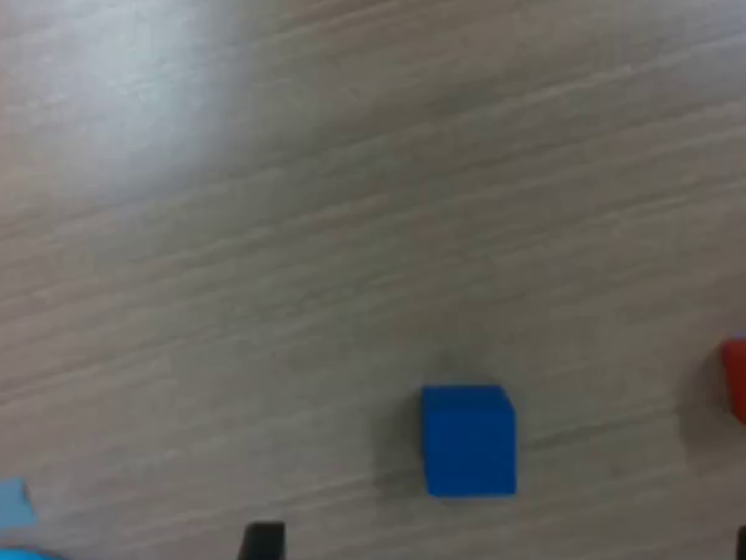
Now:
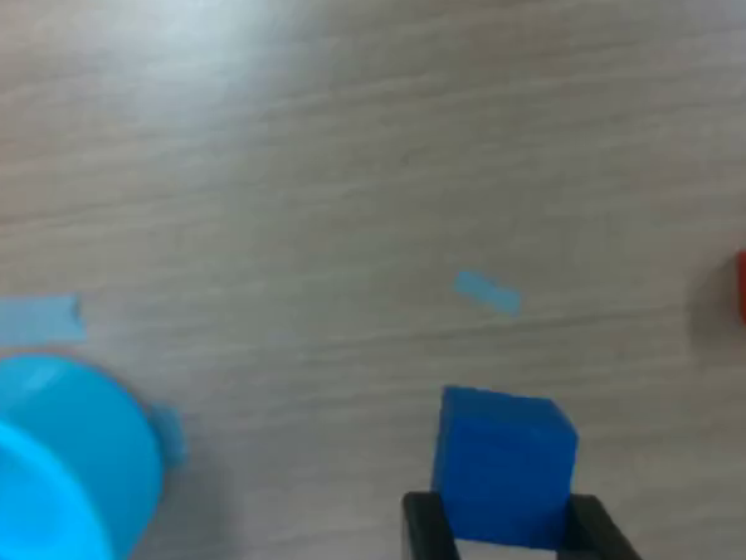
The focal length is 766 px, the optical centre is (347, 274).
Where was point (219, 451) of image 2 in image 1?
out of view
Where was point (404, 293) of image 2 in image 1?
[376, 429]
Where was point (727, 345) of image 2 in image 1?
[726, 442]
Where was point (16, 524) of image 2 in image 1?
out of view
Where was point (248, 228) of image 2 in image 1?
[199, 380]
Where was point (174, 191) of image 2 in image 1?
[114, 352]
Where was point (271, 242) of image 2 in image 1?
[225, 392]
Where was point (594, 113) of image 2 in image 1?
[549, 219]
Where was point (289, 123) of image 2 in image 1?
[230, 266]
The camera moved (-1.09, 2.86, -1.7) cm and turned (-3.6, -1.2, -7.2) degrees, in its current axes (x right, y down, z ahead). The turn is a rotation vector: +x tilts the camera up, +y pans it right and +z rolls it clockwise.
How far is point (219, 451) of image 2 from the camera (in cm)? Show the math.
In image 1: out of view, so can't triangulate
Depth by eye ≈ 28.1 cm
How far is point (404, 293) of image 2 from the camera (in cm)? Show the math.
In image 1: (376, 429)
Lens distortion: small
Corrected for the turn = (376, 429) rotated by (3.6, 1.2, 7.2) degrees = (375, 383)
Disparity in y = 383 − 293 = 90 px
Pixels from centre = 383 − 274 = 109 px
Depth = (focal length × move down − pixels from centre × move ahead) ÷ disparity = (766 × 2.86 − 109 × (-1.7)) ÷ 90 = (2190.76 − (-185.3)) ÷ 90 = 2376.06 ÷ 90 = 26.4 cm
